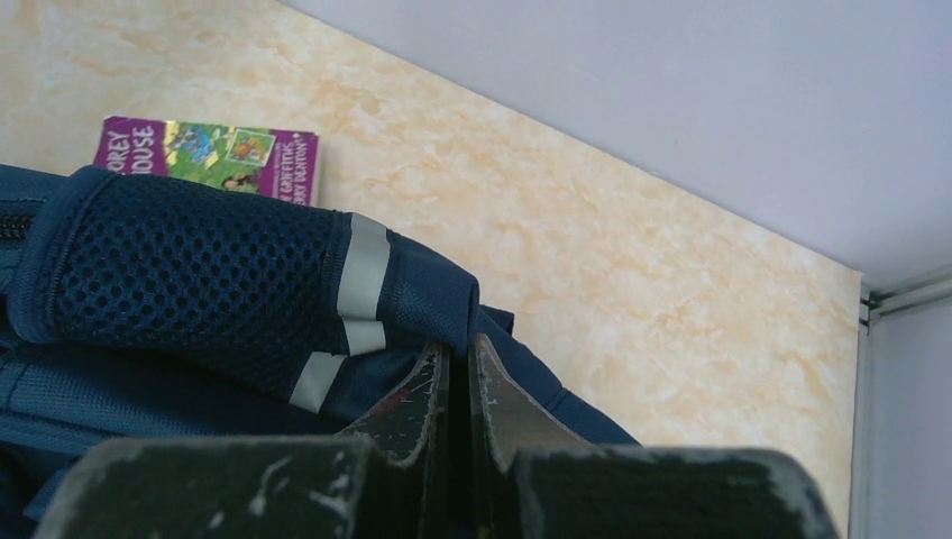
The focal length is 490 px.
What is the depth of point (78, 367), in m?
0.126
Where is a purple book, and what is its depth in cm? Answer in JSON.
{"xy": [253, 160], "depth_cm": 47.0}
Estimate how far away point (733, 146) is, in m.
0.526
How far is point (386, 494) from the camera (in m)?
0.038
